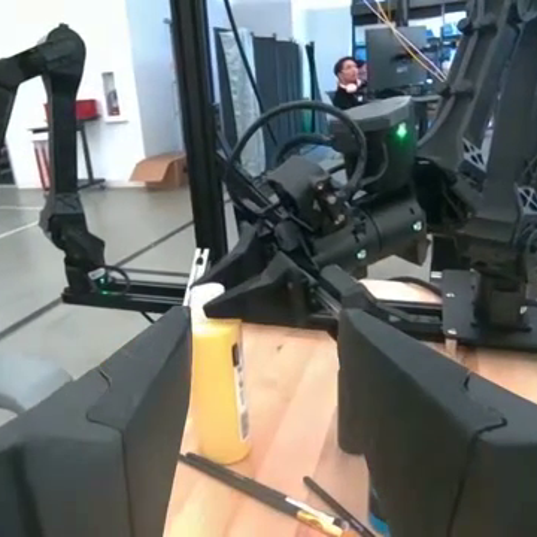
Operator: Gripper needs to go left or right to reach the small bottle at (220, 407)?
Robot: left
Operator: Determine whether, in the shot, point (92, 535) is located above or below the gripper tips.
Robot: below
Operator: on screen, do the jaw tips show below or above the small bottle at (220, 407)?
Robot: above
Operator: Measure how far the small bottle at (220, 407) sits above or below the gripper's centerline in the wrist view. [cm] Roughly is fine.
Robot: 20 down
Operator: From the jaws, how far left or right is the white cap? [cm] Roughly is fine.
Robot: 3 left
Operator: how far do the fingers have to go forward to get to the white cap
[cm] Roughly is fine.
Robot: 26
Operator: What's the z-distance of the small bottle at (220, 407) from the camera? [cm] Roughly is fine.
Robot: 42
